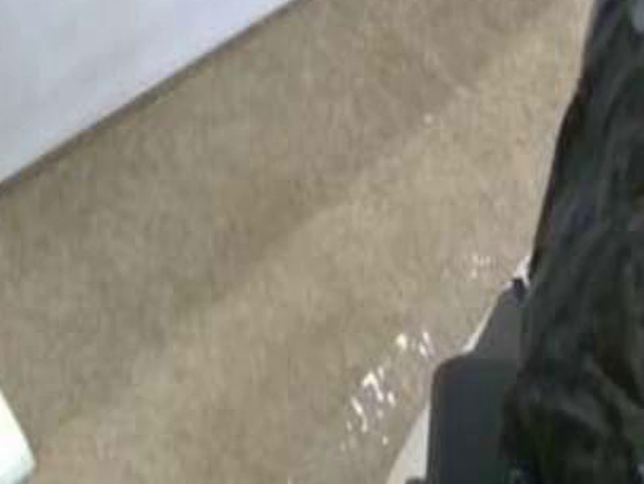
### I need the actual distance from the spot at pixel column 245, row 277 to the spot at pixel column 232, row 193, not the on-screen one. [mm] Answer in a sentence.
The vector from the spot at pixel column 245, row 277 to the spot at pixel column 232, row 193 has a length of 58 mm.

### what's the real distance the spot at pixel column 395, row 26 to the spot at pixel column 3, row 416
[mm] Answer in a sentence.
The direct distance between the spot at pixel column 395, row 26 and the spot at pixel column 3, row 416 works out to 429 mm.

### ok so the spot at pixel column 124, row 198 and the spot at pixel column 275, row 21, which one is further away from the camera in this shot
Answer in a sentence.
Depth comparison of the spot at pixel column 124, row 198 and the spot at pixel column 275, row 21: the farther is the spot at pixel column 275, row 21.

### How far does the camera sit from the spot at pixel column 245, row 277 (mm)? Answer in a sentence.
From the lens, the spot at pixel column 245, row 277 is about 600 mm away.

### Depth reading at the spot at pixel column 395, row 26 (mm)? Answer in a sentence.
From where the picture was taken, the spot at pixel column 395, row 26 is about 751 mm away.

### Does the spot at pixel column 232, row 193 sit beyond the 2000 mm mark from the camera? (yes/no)
No

### How much further from the camera does the spot at pixel column 99, row 107 appear to be than the spot at pixel column 3, row 416 (mm)? Answer in a sentence.
Seen from the camera, the spot at pixel column 99, row 107 lies further off than the spot at pixel column 3, row 416 by about 118 mm.

